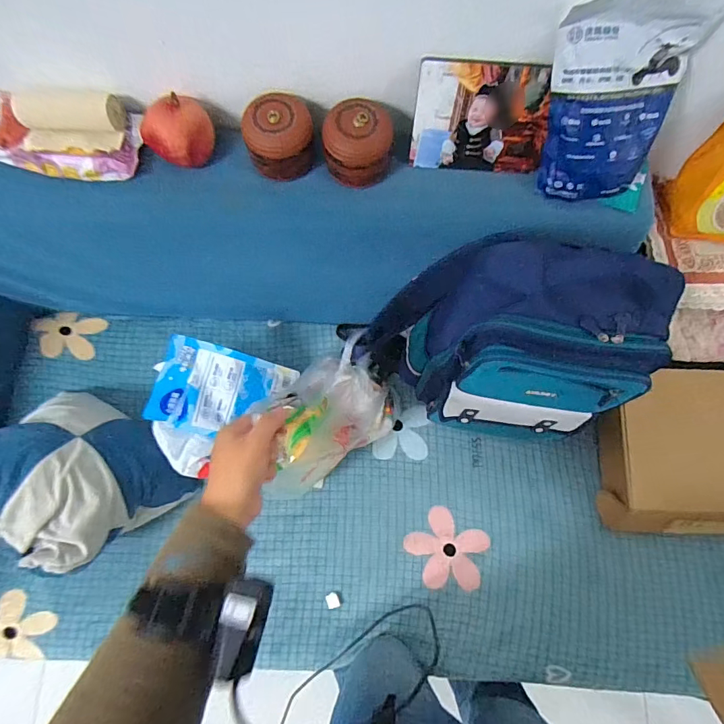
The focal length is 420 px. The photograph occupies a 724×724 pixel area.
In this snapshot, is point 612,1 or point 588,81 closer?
point 612,1

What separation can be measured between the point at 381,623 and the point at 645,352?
616 millimetres

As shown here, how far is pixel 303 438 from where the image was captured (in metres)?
0.763

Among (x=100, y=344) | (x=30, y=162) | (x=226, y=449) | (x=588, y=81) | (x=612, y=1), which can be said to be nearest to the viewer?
(x=226, y=449)

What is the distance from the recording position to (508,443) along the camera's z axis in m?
0.849

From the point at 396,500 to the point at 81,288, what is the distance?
0.767m

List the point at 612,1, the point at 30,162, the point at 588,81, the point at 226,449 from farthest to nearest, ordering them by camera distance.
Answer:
1. the point at 30,162
2. the point at 588,81
3. the point at 612,1
4. the point at 226,449

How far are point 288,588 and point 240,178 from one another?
0.742 m

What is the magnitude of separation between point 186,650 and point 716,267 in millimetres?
889

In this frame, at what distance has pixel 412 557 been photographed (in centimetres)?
81.0

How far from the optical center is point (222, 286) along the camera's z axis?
0.872 meters

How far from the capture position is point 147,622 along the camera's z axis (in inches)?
12.23

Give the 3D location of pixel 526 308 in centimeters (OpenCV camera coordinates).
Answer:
(20.4, -6.6, 52.7)

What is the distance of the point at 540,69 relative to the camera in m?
0.559

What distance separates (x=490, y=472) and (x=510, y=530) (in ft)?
0.367

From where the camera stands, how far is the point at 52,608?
0.769m

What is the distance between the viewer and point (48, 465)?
0.656 m

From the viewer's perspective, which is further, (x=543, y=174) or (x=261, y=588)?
(x=543, y=174)

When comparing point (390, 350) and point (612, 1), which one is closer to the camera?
point (612, 1)

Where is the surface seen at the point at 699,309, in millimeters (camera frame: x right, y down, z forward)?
(590, -91, 743)

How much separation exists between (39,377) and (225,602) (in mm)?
802

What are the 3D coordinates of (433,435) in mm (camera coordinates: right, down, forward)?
(145, 148, 860)

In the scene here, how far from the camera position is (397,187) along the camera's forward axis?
2.308 feet
